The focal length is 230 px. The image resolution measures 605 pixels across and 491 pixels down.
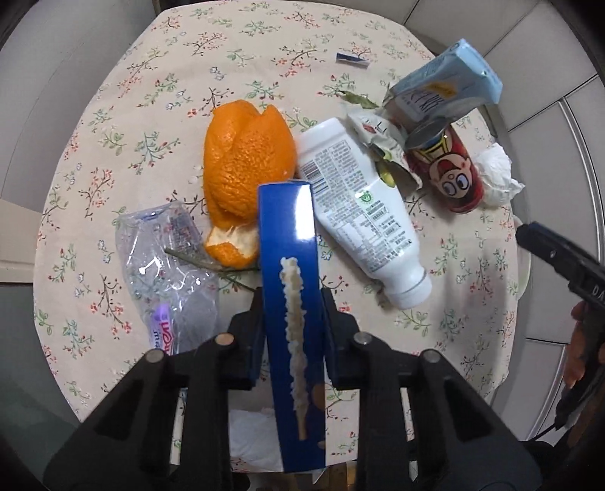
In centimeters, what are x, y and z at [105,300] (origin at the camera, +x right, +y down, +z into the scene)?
(-17.2, 5.8, 15.7)

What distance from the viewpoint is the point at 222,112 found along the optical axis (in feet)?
0.457

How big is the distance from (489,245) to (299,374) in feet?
0.895

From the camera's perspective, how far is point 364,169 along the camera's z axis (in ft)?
0.549

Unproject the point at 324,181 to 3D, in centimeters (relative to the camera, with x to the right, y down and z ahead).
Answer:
(2.3, -4.1, 16.5)

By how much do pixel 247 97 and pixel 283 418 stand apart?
254 millimetres

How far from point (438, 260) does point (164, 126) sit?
30.0 centimetres

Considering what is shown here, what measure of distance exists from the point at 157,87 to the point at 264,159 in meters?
0.184

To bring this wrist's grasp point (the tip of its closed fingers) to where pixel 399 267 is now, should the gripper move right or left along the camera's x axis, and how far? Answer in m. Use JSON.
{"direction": "right", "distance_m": 0.076}

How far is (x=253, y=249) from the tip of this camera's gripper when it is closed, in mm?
43

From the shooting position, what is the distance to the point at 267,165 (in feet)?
0.456

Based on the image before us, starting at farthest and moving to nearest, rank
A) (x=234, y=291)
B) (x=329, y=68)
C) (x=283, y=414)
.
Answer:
(x=329, y=68) > (x=234, y=291) > (x=283, y=414)

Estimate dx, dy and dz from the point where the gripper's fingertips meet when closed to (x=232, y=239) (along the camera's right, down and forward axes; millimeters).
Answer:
(-40, -34, 23)

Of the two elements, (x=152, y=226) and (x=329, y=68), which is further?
(x=329, y=68)

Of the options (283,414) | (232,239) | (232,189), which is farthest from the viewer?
(232,239)

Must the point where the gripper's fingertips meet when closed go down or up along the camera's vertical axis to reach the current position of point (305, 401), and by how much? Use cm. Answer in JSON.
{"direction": "down", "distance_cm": 4.4}

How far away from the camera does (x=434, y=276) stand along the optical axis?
0.195 m

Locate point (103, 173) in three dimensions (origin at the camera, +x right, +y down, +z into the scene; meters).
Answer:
(-0.191, -0.065, 0.171)

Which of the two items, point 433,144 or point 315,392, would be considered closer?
point 315,392

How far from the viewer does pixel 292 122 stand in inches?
7.81

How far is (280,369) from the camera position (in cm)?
9.3

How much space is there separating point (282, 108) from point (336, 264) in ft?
0.502

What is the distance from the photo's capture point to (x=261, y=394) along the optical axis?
16.4 centimetres

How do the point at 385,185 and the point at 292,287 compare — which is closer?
the point at 292,287

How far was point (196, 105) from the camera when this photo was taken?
190mm

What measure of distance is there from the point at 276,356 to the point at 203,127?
0.645 ft

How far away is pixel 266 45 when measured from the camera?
20.6cm
